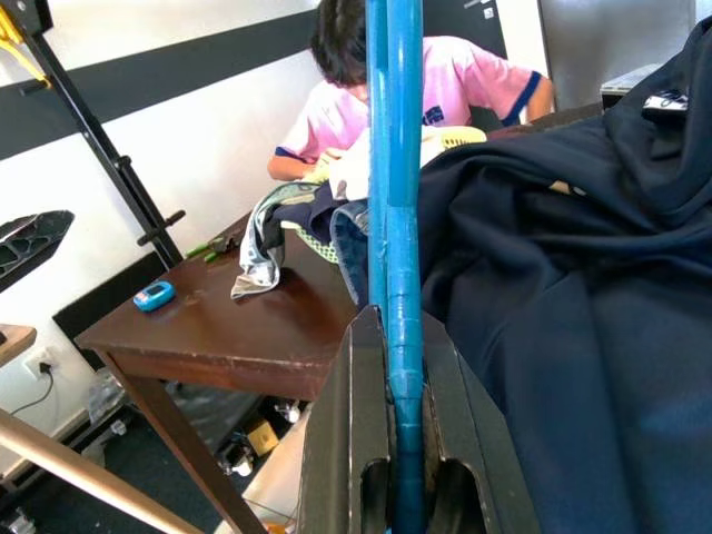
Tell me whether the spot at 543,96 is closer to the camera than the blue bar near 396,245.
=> No
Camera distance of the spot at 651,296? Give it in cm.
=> 22 cm
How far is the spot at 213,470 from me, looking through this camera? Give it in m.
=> 0.80 m
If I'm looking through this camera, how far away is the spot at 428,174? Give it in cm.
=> 29 cm
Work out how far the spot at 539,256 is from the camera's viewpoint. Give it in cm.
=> 25 cm
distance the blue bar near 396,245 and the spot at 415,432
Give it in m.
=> 0.03 m
